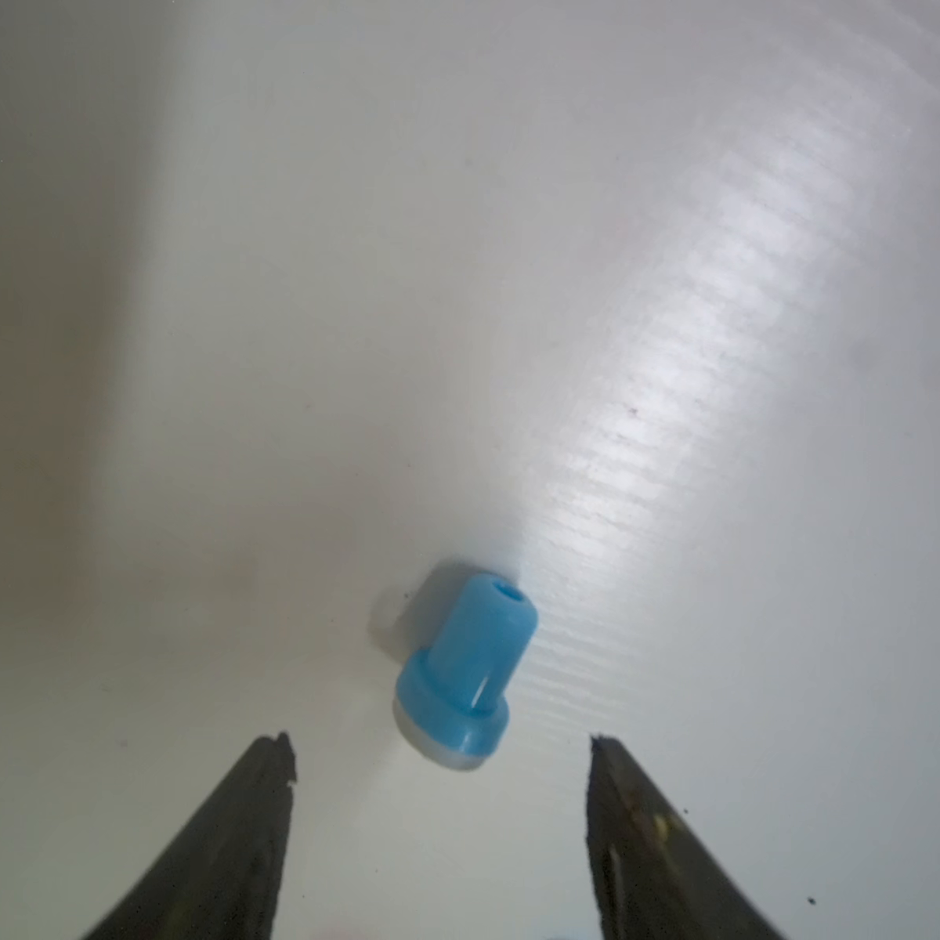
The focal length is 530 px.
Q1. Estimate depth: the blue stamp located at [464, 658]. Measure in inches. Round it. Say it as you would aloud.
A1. four inches

